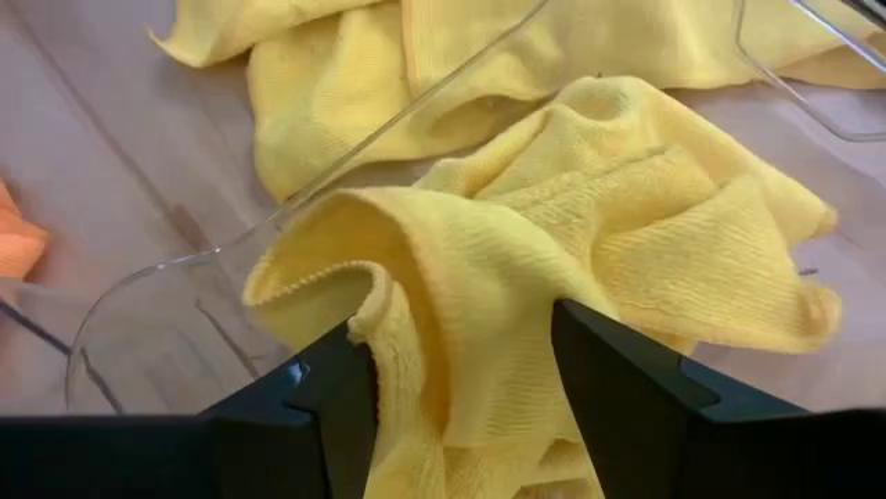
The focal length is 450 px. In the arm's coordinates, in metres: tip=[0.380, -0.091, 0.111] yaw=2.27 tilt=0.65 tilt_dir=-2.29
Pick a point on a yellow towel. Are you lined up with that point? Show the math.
Yellow towel: at (608, 264)
Going straight down, the gripper lands at: (485, 326)
Offset right in the image ~ 0.037 m
Offset up in the image ~ 0.021 m
Image right, in the arm's axes = (cos(yaw), sin(yaw)) = (cos(2.27), sin(2.27)) = (-0.644, 0.765)
Image up, in the arm's axes = (-sin(yaw), cos(yaw)) = (-0.765, -0.644)
Move = offset right * image right + offset up * image up = 0.037 * (-0.644, 0.765) + 0.021 * (-0.765, -0.644) = (-0.040, 0.015) m
Goal = tip + move = (0.380, -0.091) + (-0.040, 0.015) = (0.340, -0.076) m
Distance to move = sqrt((-0.040)**2 + 0.015**2) = 0.043 m
Lined up (within 0.02 m)? 0.043 >= 0.02, so no
